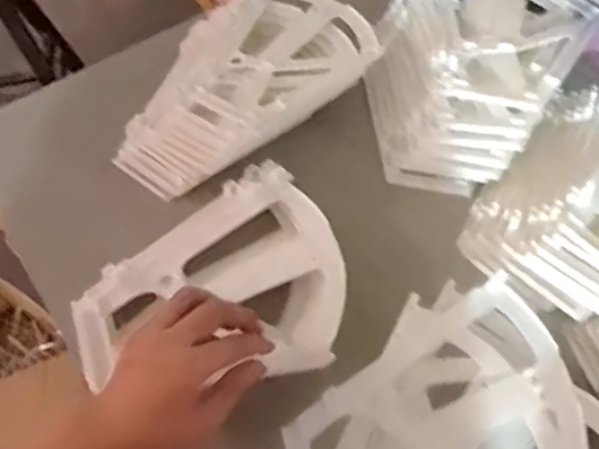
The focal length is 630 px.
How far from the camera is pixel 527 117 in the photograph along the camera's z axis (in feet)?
2.225

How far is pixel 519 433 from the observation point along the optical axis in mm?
510

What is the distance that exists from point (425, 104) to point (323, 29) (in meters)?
0.160

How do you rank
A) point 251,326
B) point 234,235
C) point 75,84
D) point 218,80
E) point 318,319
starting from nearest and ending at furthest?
point 251,326, point 318,319, point 234,235, point 218,80, point 75,84

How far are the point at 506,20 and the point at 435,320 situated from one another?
0.409 m

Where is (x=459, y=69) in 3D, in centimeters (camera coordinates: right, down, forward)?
(17.9, -17.4, 70.3)

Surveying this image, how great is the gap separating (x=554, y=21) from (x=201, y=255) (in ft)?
1.658

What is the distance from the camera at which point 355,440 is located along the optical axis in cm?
51.4

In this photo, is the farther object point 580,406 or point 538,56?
point 538,56

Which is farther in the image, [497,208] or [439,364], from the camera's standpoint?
[497,208]

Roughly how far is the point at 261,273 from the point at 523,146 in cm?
31.7

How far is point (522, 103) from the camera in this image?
0.670 m

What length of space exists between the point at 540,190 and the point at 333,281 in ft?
0.806

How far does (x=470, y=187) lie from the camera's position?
2.272 feet

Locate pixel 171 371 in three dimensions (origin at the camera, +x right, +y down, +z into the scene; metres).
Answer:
(-0.093, 0.107, 0.453)

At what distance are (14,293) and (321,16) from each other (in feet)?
2.829

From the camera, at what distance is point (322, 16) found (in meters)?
0.783

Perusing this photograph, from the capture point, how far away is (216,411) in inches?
18.54

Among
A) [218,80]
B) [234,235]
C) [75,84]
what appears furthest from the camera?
[75,84]

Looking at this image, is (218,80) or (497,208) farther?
(218,80)

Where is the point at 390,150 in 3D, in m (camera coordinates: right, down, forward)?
(0.106, -0.086, 0.730)

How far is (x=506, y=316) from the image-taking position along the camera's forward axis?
56.5 cm

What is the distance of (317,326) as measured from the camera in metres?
0.572
